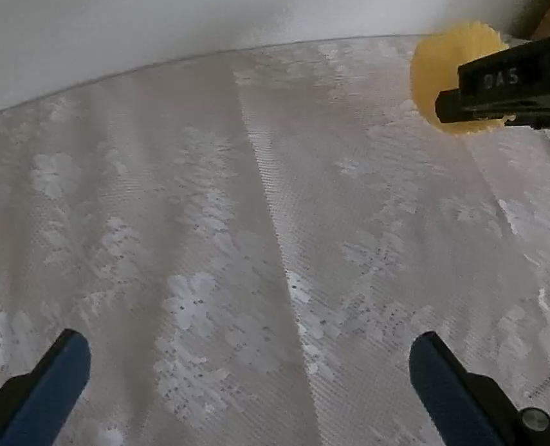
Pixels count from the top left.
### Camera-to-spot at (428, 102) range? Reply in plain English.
21.7 cm from the camera.

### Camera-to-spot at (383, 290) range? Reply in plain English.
20.1 cm from the camera.

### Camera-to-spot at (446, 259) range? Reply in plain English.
21.5 cm from the camera.

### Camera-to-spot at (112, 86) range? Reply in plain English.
24.0 cm from the camera.

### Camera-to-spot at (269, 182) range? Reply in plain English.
22.2 cm from the camera.

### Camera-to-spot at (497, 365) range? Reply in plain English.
18.8 cm from the camera.

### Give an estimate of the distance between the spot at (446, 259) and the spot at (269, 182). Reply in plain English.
Best guess: 11.2 cm.

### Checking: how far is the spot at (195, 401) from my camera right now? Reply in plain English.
The spot at (195, 401) sits about 16.3 cm away.

